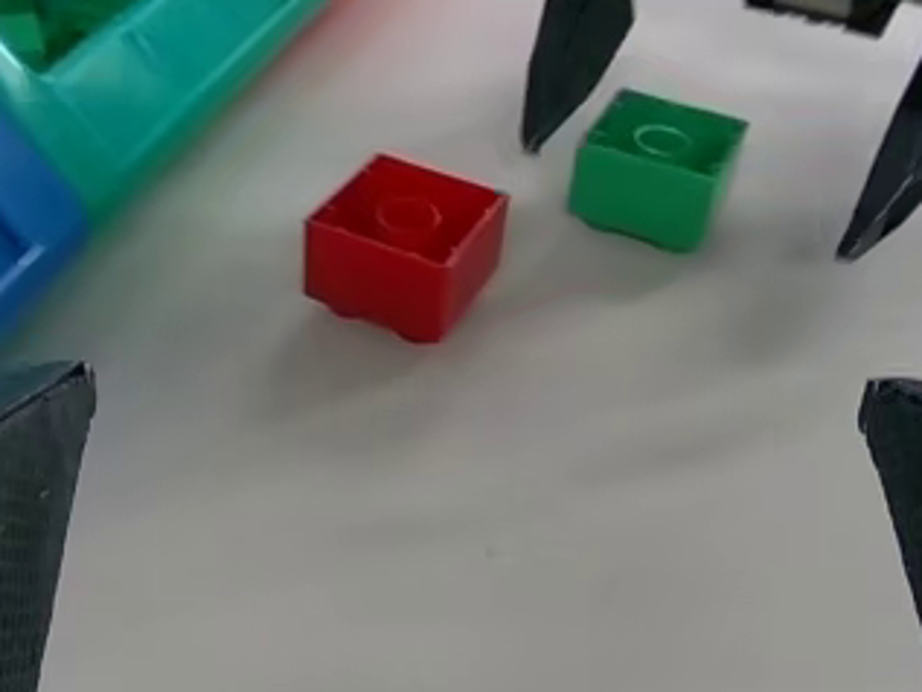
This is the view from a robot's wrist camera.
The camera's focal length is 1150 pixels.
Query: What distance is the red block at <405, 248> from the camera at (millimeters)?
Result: 218 millimeters
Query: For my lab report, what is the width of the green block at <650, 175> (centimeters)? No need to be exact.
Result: 3 centimeters
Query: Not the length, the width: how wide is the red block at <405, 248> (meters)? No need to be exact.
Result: 0.04 meters
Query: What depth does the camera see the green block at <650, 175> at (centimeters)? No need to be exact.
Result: 24 centimeters
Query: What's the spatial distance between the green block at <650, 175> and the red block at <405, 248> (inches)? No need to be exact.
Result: 2 inches
